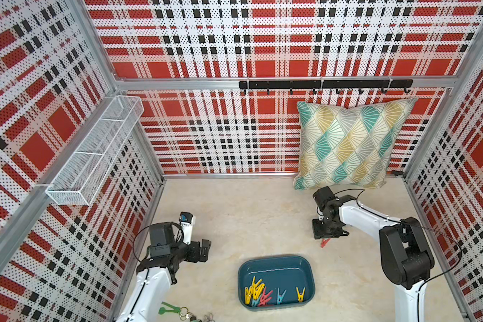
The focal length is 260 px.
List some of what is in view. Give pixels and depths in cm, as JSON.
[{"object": "teal plastic storage box", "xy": [296, 271], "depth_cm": 93.3}, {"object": "geometric patterned pillow", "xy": [351, 146], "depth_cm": 95.6}, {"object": "yellow clothespin", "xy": [300, 296], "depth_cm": 86.6}, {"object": "yellow clothespin in box", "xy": [254, 291], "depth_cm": 86.7}]
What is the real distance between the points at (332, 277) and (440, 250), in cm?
47.8
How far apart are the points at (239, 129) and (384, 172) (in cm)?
64.9
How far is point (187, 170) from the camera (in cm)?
128.2
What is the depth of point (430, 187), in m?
1.112
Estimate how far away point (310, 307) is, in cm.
85.6
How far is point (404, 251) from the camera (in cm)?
55.5
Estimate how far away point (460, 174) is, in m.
0.940
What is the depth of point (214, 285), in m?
0.915
